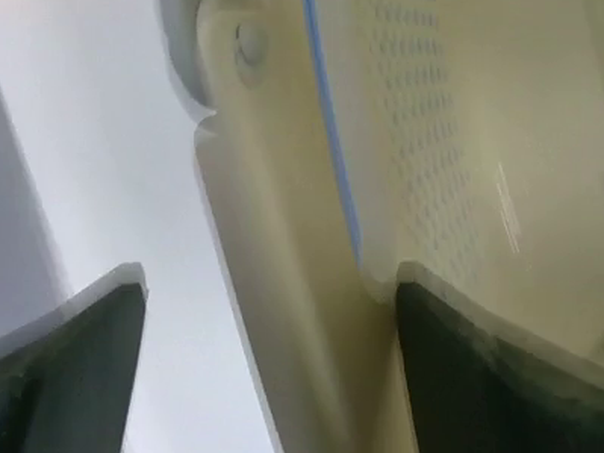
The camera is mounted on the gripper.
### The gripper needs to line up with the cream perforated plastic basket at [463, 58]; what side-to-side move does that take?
Right by 7.9 cm.

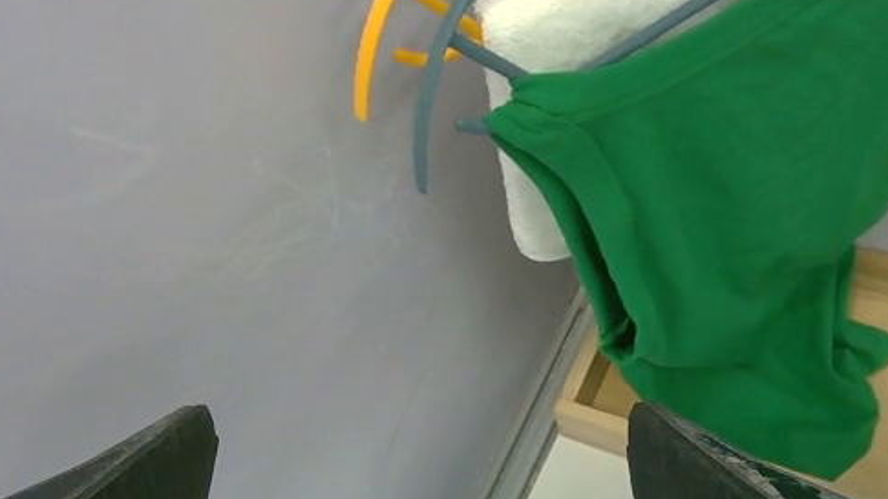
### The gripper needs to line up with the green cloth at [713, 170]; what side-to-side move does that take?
Right by 16.0 cm.

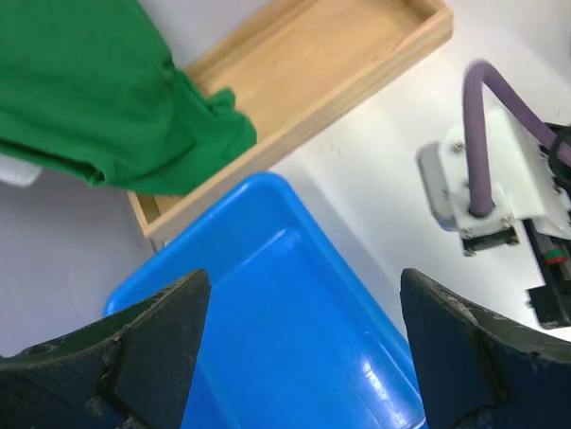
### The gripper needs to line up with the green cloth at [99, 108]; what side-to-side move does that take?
Left by 24.8 cm.

